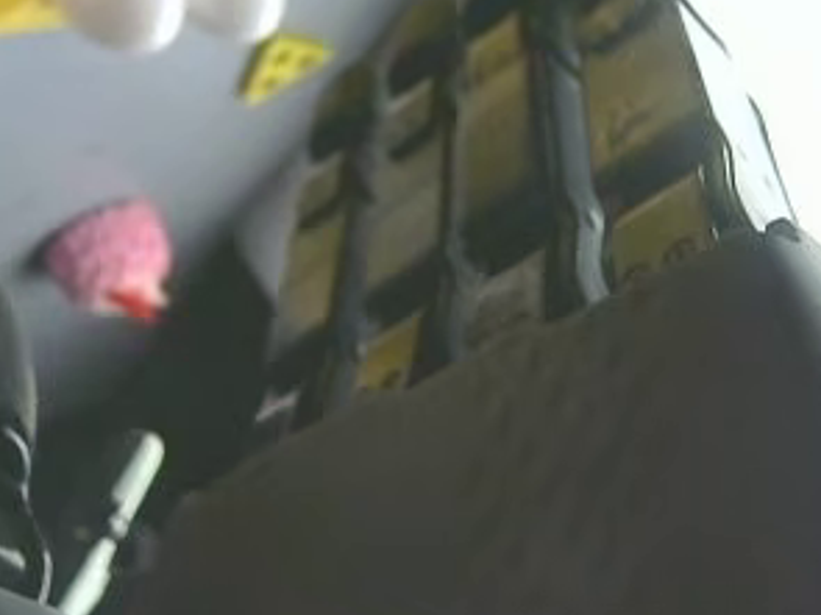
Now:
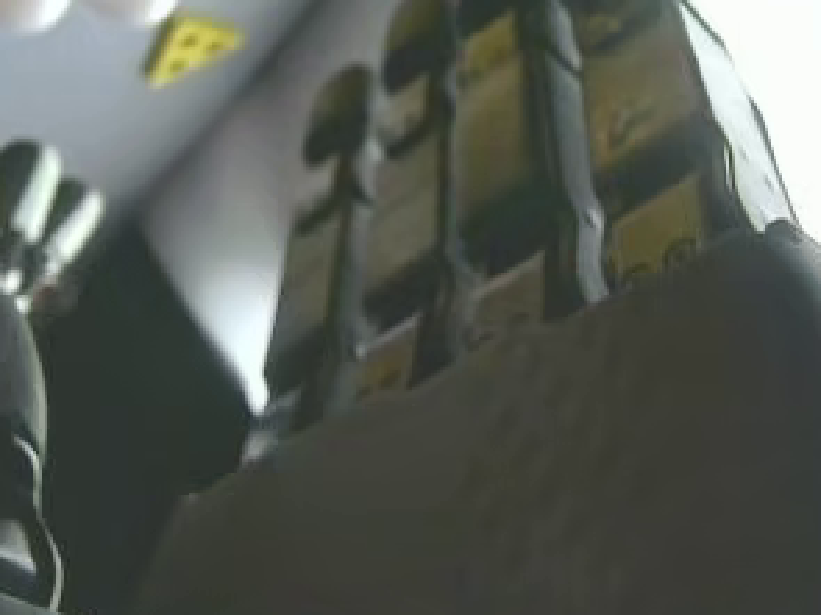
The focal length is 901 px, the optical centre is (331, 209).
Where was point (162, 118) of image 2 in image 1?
[255, 134]
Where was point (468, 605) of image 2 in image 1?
on the gripper
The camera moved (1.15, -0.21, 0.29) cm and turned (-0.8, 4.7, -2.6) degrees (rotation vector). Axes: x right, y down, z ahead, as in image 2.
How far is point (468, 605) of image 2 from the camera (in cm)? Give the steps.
Same point in image 1: it moves with the camera, so can't triangulate
Estimated depth ≈ 6.5 cm
